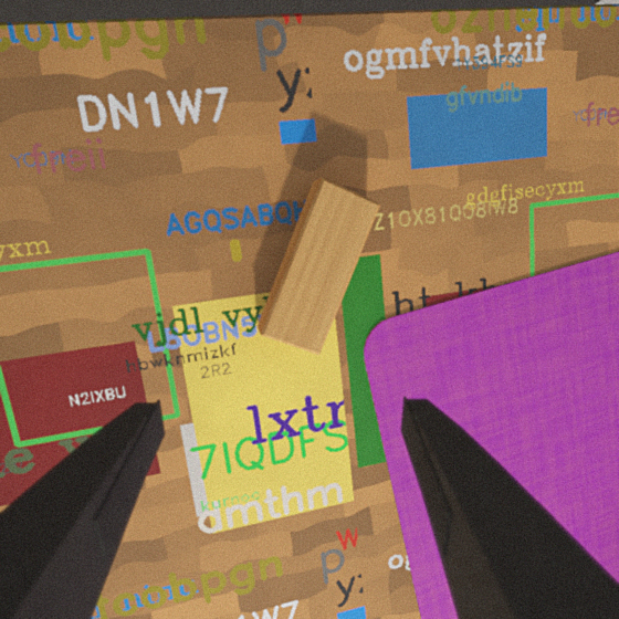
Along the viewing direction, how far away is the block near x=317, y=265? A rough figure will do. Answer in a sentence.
The block near x=317, y=265 has a depth from the camera of 19 cm.
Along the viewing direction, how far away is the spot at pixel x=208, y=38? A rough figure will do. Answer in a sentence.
The distance between the lens and the spot at pixel x=208, y=38 is 18 cm.
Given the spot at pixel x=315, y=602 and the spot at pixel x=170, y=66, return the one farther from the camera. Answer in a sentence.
Between the spot at pixel x=315, y=602 and the spot at pixel x=170, y=66, the object deeper in the scene is the spot at pixel x=315, y=602.
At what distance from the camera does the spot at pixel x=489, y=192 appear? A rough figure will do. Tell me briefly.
The depth of the spot at pixel x=489, y=192 is 22 cm.
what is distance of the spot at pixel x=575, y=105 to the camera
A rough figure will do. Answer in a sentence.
The camera is separated from the spot at pixel x=575, y=105 by 22 cm.
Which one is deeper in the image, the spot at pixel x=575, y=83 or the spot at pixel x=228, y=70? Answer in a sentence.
Between the spot at pixel x=228, y=70 and the spot at pixel x=575, y=83, the one lying at greater depth is the spot at pixel x=575, y=83.
